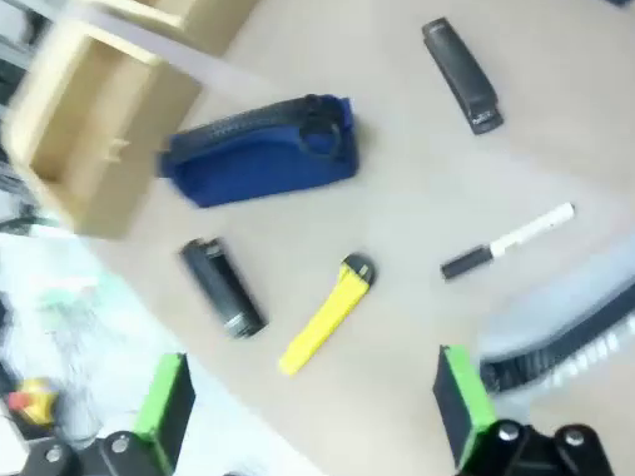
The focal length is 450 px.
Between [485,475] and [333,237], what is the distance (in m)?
0.370

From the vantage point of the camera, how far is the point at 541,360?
1.045 ft

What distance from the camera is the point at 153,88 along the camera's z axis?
1.565ft

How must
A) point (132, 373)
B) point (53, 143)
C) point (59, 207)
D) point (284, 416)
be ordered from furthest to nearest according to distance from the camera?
1. point (132, 373)
2. point (53, 143)
3. point (59, 207)
4. point (284, 416)

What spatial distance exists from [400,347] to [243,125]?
25.1 cm

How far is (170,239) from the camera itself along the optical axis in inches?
21.08

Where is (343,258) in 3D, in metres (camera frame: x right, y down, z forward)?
(0.026, 0.020, 0.444)

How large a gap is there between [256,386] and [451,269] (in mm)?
241

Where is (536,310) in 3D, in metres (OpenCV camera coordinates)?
(0.196, 0.063, 0.366)

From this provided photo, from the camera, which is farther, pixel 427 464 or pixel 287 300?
pixel 287 300

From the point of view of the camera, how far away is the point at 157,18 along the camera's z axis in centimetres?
47.0

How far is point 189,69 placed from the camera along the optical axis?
1.817 ft

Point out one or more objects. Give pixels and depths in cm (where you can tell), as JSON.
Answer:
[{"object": "marker", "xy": [509, 241], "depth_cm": 38.0}, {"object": "grey zippered pouch", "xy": [590, 302]}, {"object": "navy pouch", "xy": [258, 153], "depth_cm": 43.0}]

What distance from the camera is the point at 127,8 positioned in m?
0.502

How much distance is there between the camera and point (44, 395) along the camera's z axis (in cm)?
76.3

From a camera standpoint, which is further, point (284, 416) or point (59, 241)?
point (59, 241)

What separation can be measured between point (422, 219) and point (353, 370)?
0.523 feet

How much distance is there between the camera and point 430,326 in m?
0.403
